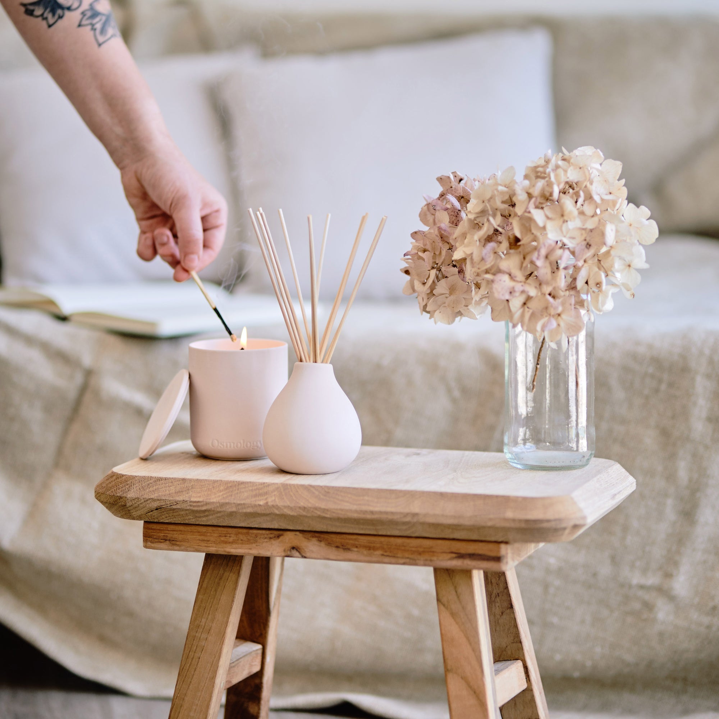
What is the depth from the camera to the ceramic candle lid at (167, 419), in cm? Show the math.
Edges: (186, 369), (142, 458)
Real size across the view ≈ 8.5 cm
Apparent size = √((186 − 142)² + (458 − 369)²) = 99 px
Focal length ≈ 2250 px
Depth = focal length × real size / apparent size = 2250 × 8.5 / 99 = 193.2 cm
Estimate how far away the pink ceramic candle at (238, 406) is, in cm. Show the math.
Edges: (238, 341), (238, 459)
Real size across the view ≈ 10.0 cm
Apparent size = 459 − 341 = 118 px
Depth = focal length × real size / apparent size = 2250 × 10.0 / 118 = 190.7 cm
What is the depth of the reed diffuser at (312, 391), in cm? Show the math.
Edges: (309, 215), (296, 472)
Real size across the view ≈ 21.3 cm
Apparent size = √((309 − 296)² + (472 − 215)²) = 257 px
Depth = focal length × real size / apparent size = 2250 × 21.3 / 257 = 186.5 cm
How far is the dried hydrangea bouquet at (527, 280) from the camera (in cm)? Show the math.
Edges: (548, 152), (548, 468)
Real size across the view ≈ 25.5 cm
Apparent size = 468 − 152 = 316 px
Depth = focal length × real size / apparent size = 2250 × 25.5 / 316 = 181.6 cm
